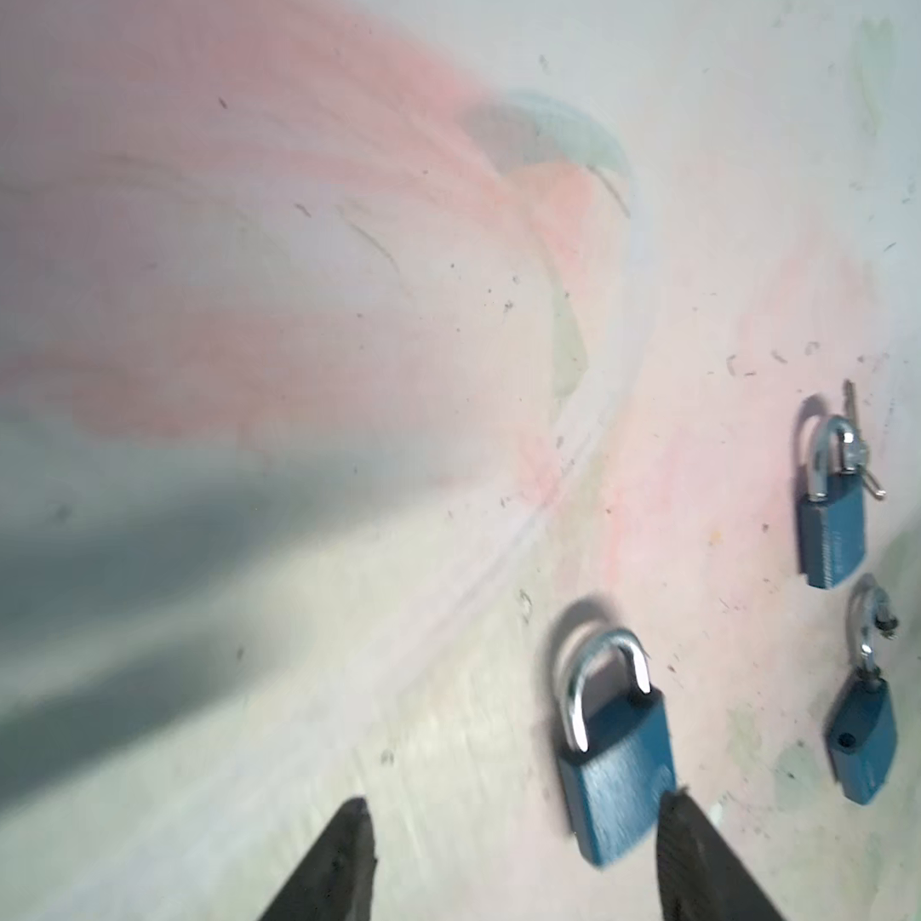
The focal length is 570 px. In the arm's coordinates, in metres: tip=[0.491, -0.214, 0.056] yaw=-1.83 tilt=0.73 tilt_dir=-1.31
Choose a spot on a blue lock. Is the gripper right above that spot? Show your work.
Blue lock: at (861, 738)
Where the gripper would land: (383, 710)
Offset right in the image ~ 0.233 m
Offset up in the image ~ -0.080 m
Image right, in the arm's axes = (cos(yaw), sin(yaw)) = (cos(-1.83), sin(-1.83)) = (-0.256, -0.967)
Image up, in the arm's axes = (-sin(yaw), cos(yaw)) = (0.967, -0.256)
Move = offset right * image right + offset up * image up = 0.233 * (-0.256, -0.967) + (-0.080) * (0.967, -0.256) = (-0.137, -0.205) m
New position = tip + move = (0.491, -0.214) + (-0.137, -0.205) = (0.354, -0.419) m
Length of the move = sqrt((-0.137)**2 + (-0.205)**2) = 0.247 m
Lined up (within 0.02 m)? 0.247 >= 0.02, so no
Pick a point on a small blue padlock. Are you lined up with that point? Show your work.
Small blue padlock: at (617, 774)
Where the gripper would land: (383, 710)
Offset right in the image ~ 0.064 m
Offset up in the image ~ -0.033 m
Image right, in the arm's axes = (cos(yaw), sin(yaw)) = (cos(-1.83), sin(-1.83)) = (-0.256, -0.967)
Image up, in the arm's axes = (-sin(yaw), cos(yaw)) = (0.967, -0.256)
Move = offset right * image right + offset up * image up = 0.064 * (-0.256, -0.967) + (-0.033) * (0.967, -0.256) = (-0.048, -0.053) m
New position = tip + move = (0.491, -0.214) + (-0.048, -0.053) = (0.443, -0.267) m
Length of the move = sqrt((-0.048)**2 + (-0.053)**2) = 0.072 m
Lined up (within 0.02 m)? 0.072 >= 0.02, so no
